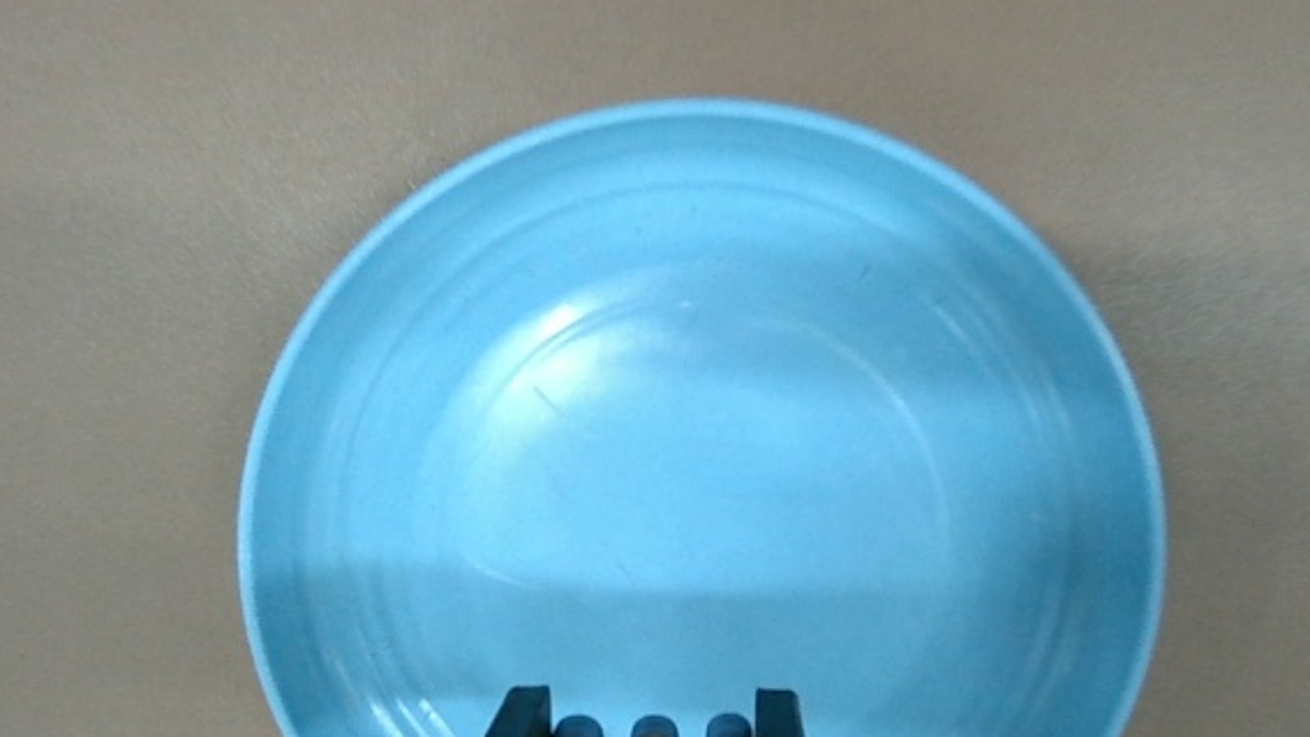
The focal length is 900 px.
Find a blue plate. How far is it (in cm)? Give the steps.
Location: (701, 400)
Edge pixels: (249, 454), (1157, 476)
Apparent span = sqrt((1157 - 249)^2 + (476 - 454)^2) = 908 px
Actual span: about 19.0 cm
Distance = focal length * actual span / apparent span = 900 * 19.0 / 908 = 18.8 cm
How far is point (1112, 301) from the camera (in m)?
0.21
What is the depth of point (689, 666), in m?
0.22
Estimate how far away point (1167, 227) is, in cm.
20.5
